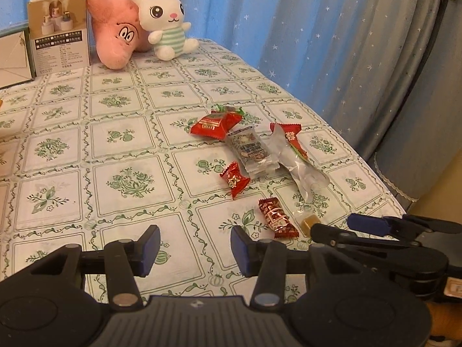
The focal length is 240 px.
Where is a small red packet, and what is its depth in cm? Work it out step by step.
Pixel: (235, 180)
Opposite edges: (225, 169), (242, 190)
Apparent span = sqrt((242 - 225)^2 + (190 - 169)^2) = 27 px
Actual span ≈ 3.1 cm
Depth = focal length * actual span / apparent span = 240 * 3.1 / 27 = 27.6 cm
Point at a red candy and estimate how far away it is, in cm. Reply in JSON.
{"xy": [291, 130], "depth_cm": 32.4}
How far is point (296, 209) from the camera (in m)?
0.26
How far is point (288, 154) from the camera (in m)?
0.29
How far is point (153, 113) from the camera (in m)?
0.36
